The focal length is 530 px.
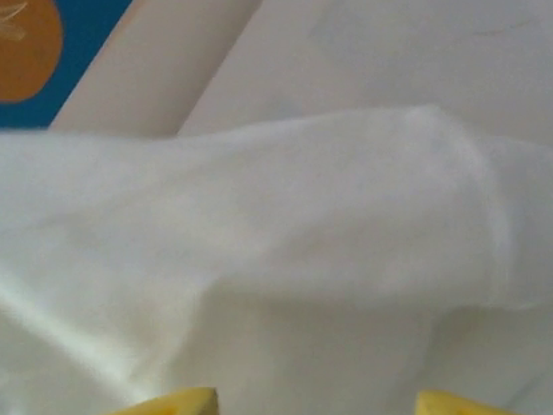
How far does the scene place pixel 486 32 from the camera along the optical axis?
39.6 cm

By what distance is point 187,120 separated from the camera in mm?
732

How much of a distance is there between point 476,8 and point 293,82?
21.1 cm

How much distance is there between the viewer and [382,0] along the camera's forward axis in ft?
1.729

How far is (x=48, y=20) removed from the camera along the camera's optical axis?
26.71 inches

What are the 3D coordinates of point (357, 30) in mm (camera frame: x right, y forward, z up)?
(82, 534, 180)

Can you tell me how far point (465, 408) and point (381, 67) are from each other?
0.426 meters

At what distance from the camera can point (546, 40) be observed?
34.9 cm

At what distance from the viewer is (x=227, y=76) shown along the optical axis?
71.2cm

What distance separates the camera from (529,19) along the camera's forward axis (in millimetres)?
372

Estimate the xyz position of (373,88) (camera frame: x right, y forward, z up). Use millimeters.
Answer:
(86, 463, 105)

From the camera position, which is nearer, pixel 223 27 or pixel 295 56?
pixel 295 56

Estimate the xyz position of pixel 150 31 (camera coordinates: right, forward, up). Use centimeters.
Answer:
(-17.4, 74.7, 24.4)

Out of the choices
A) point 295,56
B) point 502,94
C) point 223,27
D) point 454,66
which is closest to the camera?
point 502,94

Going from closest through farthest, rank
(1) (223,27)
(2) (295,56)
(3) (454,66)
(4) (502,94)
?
(4) (502,94)
(3) (454,66)
(2) (295,56)
(1) (223,27)

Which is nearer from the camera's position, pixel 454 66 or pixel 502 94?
pixel 502 94

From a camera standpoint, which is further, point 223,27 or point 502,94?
point 223,27

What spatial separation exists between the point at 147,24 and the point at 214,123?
0.196 m

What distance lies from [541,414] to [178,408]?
5.53 inches

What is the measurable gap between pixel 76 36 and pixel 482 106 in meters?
0.545

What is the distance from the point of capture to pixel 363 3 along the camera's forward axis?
1.812ft

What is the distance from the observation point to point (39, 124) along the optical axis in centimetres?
69.2

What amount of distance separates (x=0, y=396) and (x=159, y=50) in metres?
0.680
